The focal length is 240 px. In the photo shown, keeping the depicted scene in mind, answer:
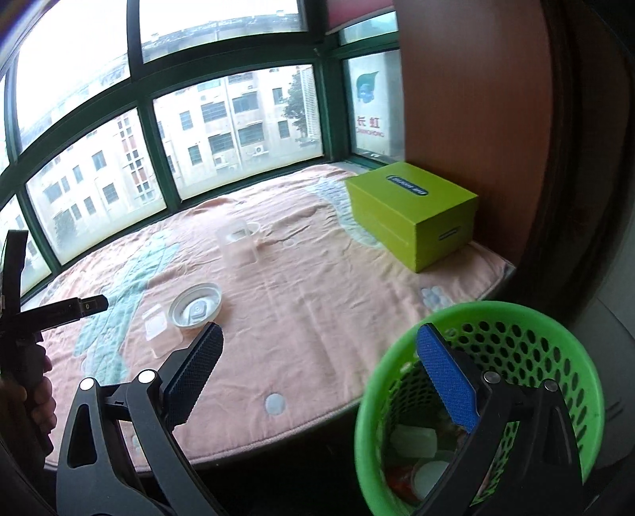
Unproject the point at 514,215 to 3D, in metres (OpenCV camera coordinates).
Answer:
(0.306, -0.064, 0.289)

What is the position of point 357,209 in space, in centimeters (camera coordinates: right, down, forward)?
(7.3, -9.0, 46.1)

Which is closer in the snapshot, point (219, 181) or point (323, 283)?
point (323, 283)

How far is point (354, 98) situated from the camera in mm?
782

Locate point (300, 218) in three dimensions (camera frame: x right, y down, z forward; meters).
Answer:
(-0.042, -0.083, 0.533)

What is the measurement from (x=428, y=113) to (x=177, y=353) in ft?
1.59

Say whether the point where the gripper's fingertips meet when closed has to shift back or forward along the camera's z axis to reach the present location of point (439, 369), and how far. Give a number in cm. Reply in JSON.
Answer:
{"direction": "back", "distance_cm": 4.5}

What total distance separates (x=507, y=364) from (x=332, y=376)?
23.8 centimetres

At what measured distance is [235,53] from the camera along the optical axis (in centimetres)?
52.6

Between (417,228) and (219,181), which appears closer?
(417,228)

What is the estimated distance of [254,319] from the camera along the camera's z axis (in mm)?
320

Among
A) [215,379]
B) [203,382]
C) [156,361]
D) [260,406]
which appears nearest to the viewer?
[203,382]

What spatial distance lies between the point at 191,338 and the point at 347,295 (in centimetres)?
23.3

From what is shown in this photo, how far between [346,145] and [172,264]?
73.8 centimetres

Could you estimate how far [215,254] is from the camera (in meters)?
0.47

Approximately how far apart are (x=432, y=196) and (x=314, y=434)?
351 millimetres

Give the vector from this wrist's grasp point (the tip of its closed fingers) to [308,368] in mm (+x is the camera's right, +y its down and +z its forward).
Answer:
(-14, 87, 122)

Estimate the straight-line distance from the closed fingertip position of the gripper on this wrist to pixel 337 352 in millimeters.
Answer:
152

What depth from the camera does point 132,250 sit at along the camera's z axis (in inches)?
21.78

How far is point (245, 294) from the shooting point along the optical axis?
0.36 m

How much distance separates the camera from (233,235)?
0.51 metres

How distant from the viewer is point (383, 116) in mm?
908

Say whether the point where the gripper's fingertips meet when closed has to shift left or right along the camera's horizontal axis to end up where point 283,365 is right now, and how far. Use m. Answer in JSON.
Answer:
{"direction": "left", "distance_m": 0.042}

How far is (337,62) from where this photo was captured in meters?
0.67

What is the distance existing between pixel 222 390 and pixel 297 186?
23.46 inches

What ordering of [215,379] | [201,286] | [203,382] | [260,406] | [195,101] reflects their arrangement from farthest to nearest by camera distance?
[195,101], [201,286], [215,379], [260,406], [203,382]

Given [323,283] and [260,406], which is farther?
[323,283]
